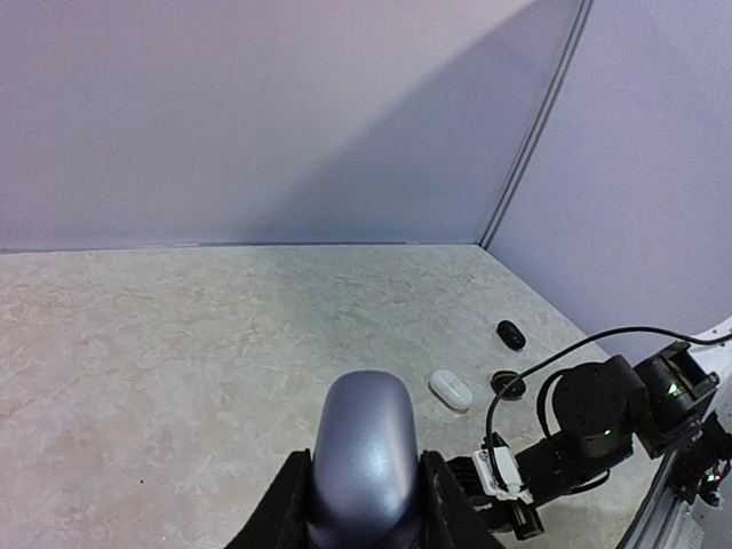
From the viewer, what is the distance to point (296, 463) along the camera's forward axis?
0.08 metres

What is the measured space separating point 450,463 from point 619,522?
359 millimetres

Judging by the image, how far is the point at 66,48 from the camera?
0.35 m

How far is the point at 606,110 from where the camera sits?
2.545 feet

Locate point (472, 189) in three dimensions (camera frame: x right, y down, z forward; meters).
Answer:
(0.279, -0.204, 0.946)

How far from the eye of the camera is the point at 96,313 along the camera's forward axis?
1.335 ft

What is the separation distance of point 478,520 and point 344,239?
0.76m

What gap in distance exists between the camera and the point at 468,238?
1.06 metres

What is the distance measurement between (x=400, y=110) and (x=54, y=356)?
2.231 ft

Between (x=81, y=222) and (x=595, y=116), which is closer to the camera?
(x=81, y=222)

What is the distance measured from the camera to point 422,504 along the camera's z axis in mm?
78

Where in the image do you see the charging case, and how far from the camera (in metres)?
[364,435], 0.085 metres

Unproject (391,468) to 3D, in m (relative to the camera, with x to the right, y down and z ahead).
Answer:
(0.006, 0.044, 0.078)

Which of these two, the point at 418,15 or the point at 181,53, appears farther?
the point at 418,15

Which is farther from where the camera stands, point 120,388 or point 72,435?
point 120,388

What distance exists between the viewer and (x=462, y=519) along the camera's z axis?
2.49 inches

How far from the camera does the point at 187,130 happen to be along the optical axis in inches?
20.21

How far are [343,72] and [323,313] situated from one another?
0.39 m
